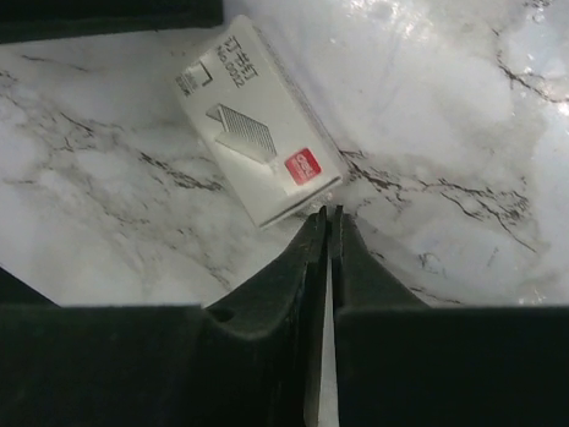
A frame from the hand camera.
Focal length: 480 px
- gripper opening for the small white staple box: 32 millimeters
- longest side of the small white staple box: 53 millimeters
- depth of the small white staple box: 142 millimeters
